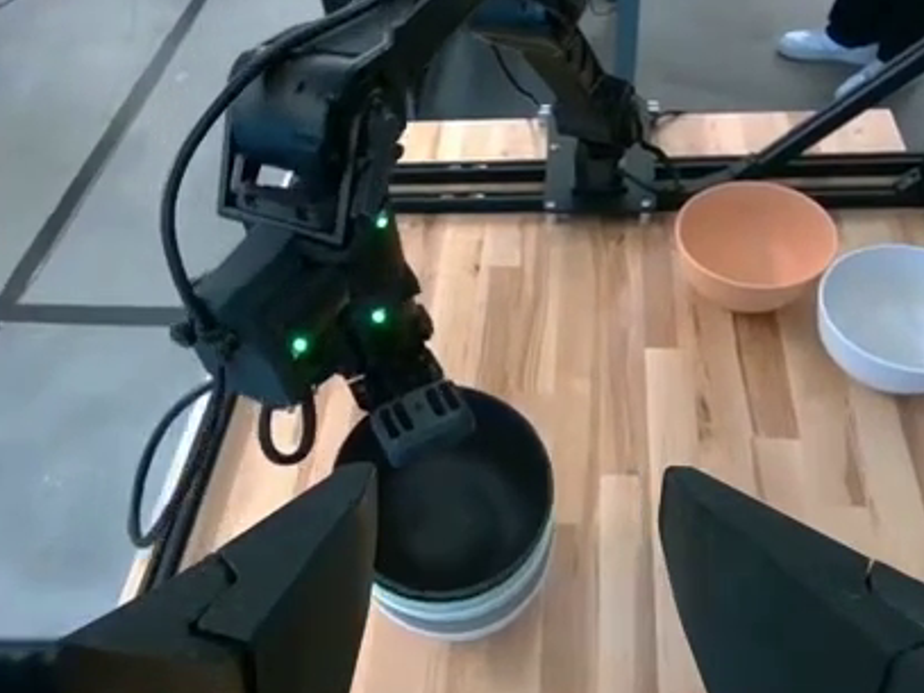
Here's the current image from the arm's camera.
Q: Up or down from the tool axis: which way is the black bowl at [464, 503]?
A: down
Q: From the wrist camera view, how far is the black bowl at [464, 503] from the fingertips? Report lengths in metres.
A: 0.374 meters
